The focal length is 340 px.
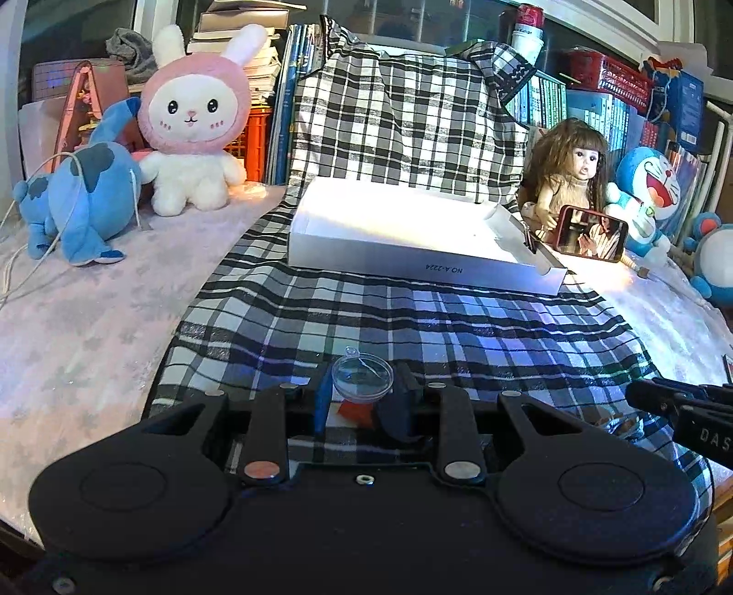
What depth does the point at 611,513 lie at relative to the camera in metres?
0.037

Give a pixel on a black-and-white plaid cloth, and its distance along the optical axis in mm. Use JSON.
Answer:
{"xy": [367, 311], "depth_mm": 281}

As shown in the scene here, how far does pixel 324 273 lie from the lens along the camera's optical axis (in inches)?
12.65

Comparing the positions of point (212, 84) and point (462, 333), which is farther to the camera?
point (212, 84)

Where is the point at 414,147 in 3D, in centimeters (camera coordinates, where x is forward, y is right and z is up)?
(51.5, 8.2, 22.6)

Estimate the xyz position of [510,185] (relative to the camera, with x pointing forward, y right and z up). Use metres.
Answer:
(0.535, 0.252, 0.176)

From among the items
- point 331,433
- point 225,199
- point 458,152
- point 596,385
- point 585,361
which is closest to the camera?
point 331,433

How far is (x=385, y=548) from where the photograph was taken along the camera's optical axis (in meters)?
0.041

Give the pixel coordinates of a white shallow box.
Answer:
[412,238]

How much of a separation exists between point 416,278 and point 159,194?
0.366m

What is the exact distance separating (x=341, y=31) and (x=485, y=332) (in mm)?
559

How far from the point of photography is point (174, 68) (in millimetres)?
334

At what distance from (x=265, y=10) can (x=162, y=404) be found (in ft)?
2.013

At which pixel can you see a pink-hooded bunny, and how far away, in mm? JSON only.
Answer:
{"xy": [192, 123], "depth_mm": 371}

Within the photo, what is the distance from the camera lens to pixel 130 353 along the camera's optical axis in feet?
0.658

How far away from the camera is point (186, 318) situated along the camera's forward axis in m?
0.229

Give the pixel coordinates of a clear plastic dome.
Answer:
[361,379]

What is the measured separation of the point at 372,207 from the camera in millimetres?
488

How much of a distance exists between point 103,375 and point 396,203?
0.442 m

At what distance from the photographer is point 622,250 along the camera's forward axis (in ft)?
1.605

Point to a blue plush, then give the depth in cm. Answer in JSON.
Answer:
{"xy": [78, 196], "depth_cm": 27.4}

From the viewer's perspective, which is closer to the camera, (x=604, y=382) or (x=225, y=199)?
(x=604, y=382)
